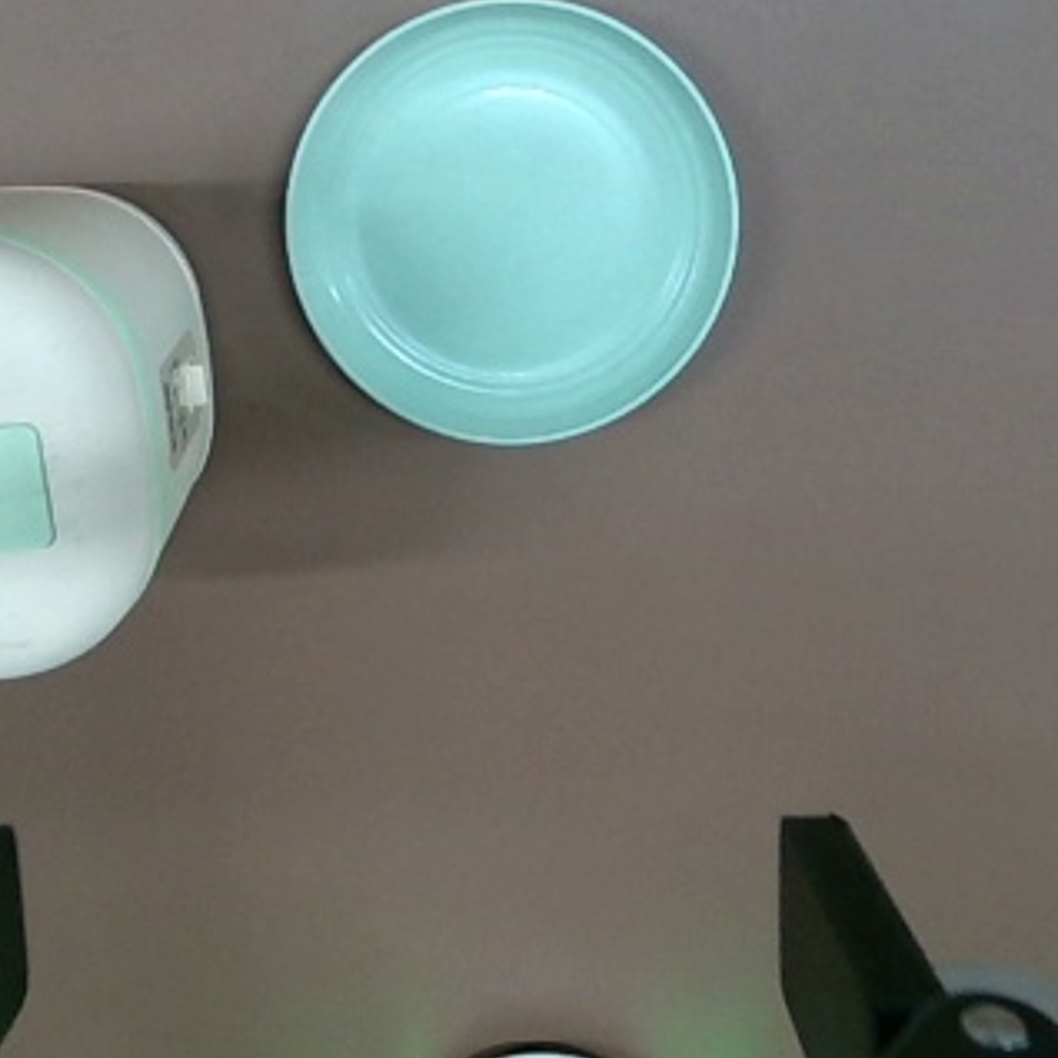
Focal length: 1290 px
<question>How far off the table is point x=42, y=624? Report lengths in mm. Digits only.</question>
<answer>183</answer>
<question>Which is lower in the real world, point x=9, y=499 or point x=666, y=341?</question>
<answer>point x=666, y=341</answer>
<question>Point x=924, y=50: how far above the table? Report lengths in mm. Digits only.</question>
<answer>0</answer>
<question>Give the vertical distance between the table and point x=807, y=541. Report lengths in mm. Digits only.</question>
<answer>0</answer>
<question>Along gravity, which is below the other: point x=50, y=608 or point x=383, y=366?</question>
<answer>point x=383, y=366</answer>
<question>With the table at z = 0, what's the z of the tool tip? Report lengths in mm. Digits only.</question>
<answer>449</answer>
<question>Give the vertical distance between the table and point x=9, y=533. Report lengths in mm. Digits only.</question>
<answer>185</answer>
